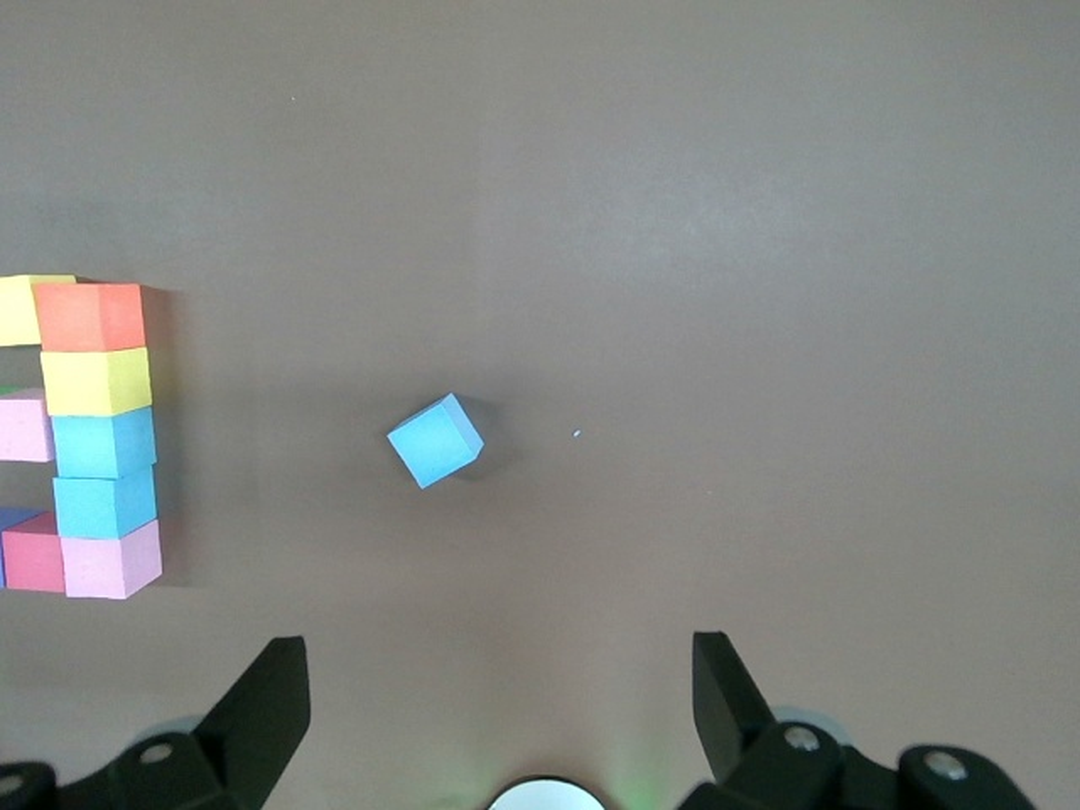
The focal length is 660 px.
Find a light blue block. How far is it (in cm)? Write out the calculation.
Pixel: (95, 507)
Edges: (103, 479), (109, 536)
Apparent span = sqrt((109 - 103)**2 + (536 - 479)**2) = 57 px
Actual span ~ 5.6 cm
Depth = focal length * actual span / apparent span = 660 * 5.6 / 57 = 64.8 cm
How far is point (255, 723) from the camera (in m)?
0.121
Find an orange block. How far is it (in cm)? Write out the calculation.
Pixel: (95, 316)
Edges: (89, 284), (89, 351)
Apparent span = 351 - 284 = 67 px
Actual span ~ 6.1 cm
Depth = focal length * actual span / apparent span = 660 * 6.1 / 67 = 60.1 cm
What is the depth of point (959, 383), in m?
0.622
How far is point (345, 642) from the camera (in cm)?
70.0
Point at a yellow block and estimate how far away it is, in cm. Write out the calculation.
Pixel: (88, 383)
Edges: (95, 353), (97, 414)
Apparent span = sqrt((97 - 95)**2 + (414 - 353)**2) = 61 px
Actual span ~ 5.7 cm
Depth = focal length * actual span / apparent span = 660 * 5.7 / 61 = 61.7 cm
